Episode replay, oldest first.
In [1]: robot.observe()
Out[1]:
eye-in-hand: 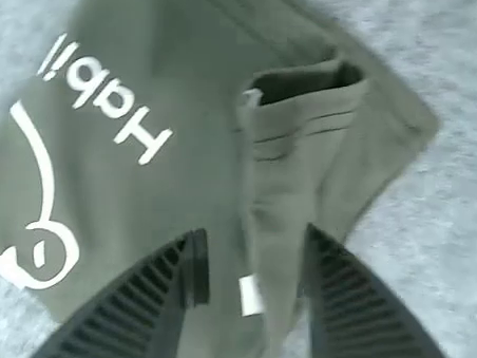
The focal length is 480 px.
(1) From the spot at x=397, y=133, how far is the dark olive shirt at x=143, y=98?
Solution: Roughly 3.9 in
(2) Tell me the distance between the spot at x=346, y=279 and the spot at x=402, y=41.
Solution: Roughly 4.2 in
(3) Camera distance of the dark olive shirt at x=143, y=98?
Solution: Roughly 7.3 in
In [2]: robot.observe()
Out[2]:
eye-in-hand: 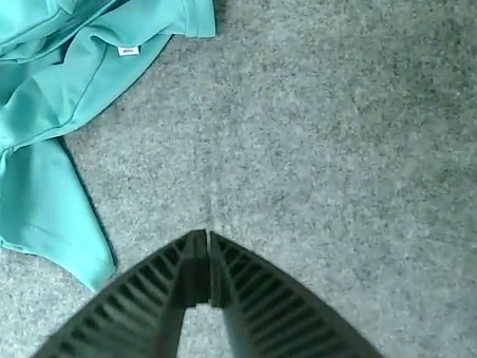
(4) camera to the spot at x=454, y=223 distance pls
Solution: Roughly 9.1 in
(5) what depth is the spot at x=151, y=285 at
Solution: Roughly 4.4 in
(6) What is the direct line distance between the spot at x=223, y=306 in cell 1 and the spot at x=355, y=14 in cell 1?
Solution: Roughly 5.1 in
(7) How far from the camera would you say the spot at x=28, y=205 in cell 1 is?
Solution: Roughly 8.0 in
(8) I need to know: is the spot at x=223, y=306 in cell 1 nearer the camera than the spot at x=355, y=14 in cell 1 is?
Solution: No
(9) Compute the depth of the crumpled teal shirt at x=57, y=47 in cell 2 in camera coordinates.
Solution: Roughly 9.1 in
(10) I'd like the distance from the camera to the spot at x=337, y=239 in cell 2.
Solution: Roughly 9.4 in
